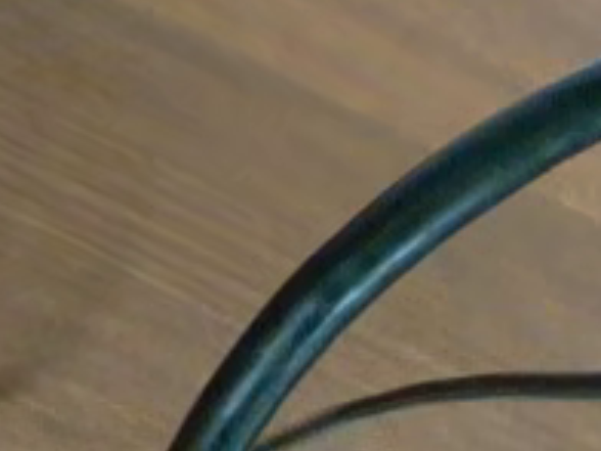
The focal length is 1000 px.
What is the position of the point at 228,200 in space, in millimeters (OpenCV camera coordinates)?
(-30, -10, 398)

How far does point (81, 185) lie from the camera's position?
1.242 ft

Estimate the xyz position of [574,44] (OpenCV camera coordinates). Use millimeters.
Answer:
(119, -80, 467)

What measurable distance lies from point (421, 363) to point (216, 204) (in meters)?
0.11

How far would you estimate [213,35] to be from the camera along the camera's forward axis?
408mm

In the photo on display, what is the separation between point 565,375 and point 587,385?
0.01 meters

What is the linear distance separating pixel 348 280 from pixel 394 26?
1.203 ft

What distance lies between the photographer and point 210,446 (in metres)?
0.08

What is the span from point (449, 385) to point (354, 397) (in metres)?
0.04

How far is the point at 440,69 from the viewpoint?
441 mm

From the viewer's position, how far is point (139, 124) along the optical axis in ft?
1.28

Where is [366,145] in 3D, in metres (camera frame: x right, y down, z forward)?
(0.025, -0.033, 0.423)

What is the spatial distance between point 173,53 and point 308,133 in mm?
64

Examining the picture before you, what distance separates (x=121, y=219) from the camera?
38.2cm

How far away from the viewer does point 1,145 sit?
371 mm

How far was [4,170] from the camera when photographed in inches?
14.54

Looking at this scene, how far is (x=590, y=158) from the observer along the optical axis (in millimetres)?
459
